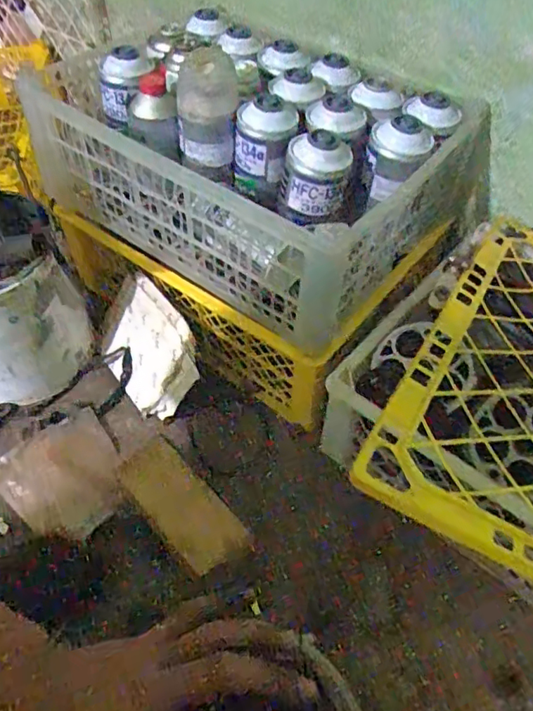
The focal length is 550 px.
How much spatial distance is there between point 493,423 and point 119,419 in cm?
41.9

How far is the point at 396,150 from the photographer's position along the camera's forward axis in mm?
546

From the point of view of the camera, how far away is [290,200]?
540 mm

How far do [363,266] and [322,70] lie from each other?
0.812ft

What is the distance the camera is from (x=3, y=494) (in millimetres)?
605

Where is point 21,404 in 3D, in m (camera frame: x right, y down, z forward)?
(-0.307, 0.061, 0.692)

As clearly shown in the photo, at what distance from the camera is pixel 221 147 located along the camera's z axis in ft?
1.94

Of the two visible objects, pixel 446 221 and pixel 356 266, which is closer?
pixel 356 266

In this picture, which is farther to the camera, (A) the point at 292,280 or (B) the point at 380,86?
(B) the point at 380,86

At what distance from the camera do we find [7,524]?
592 millimetres

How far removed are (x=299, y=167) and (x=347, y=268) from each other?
0.349 ft

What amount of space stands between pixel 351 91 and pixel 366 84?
21mm

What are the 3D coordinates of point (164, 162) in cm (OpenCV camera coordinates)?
(-10.2, -19.3, 54.5)

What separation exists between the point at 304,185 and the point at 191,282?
6.94 inches

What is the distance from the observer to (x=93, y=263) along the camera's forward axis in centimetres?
70.3

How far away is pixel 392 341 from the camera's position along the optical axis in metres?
0.55

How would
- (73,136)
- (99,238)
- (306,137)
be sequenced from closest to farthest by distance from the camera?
(306,137) → (73,136) → (99,238)

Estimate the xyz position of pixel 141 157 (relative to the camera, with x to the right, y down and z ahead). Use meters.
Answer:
(-0.128, -0.203, 0.559)

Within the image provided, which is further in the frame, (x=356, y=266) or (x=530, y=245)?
(x=530, y=245)

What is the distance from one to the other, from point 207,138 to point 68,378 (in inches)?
13.31

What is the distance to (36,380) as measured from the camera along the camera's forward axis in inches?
26.67

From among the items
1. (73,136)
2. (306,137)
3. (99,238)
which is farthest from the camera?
(99,238)

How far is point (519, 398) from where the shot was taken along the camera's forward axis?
482 millimetres
